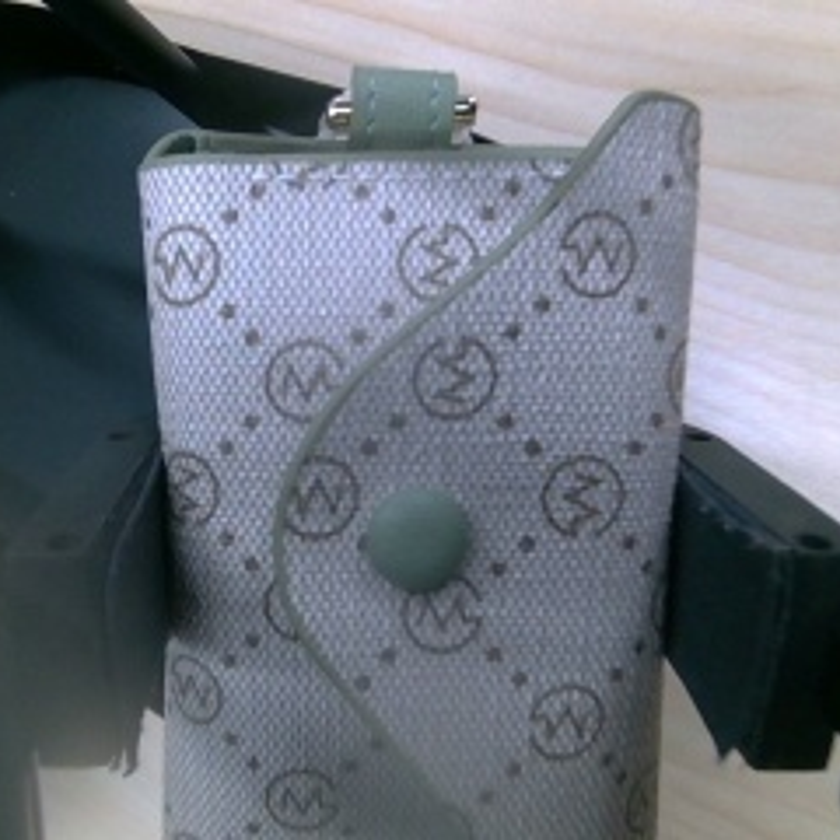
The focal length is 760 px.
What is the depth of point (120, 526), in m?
0.072
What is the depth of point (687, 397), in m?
0.172
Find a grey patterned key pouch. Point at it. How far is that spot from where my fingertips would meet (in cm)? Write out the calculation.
Where the fingertips would meet: pixel (391, 463), depth ≈ 11.2 cm
Grey patterned key pouch: pixel (418, 288), depth ≈ 7.4 cm
Forward = object depth − fingertip depth = 7.4 − 11.2 = -3.8 cm
Right of the fingertips ≈ 0.0 cm
Down from the fingertips ≈ -1.9 cm
Distance = √(forward² + right² + down²) = √((-3.8)² + 0.0² + (-1.9)²) = 4.2 cm
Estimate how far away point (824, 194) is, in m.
0.167
